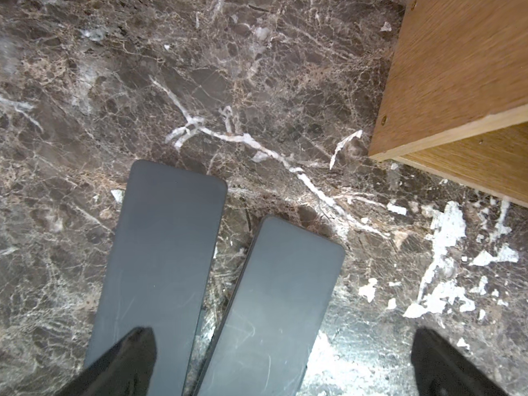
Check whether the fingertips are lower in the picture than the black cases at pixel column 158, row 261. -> yes
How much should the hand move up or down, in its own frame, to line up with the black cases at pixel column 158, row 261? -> 4.0 cm down
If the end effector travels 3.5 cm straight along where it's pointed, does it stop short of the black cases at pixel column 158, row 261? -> yes
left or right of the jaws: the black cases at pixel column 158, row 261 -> left
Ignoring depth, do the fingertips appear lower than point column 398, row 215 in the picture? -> yes
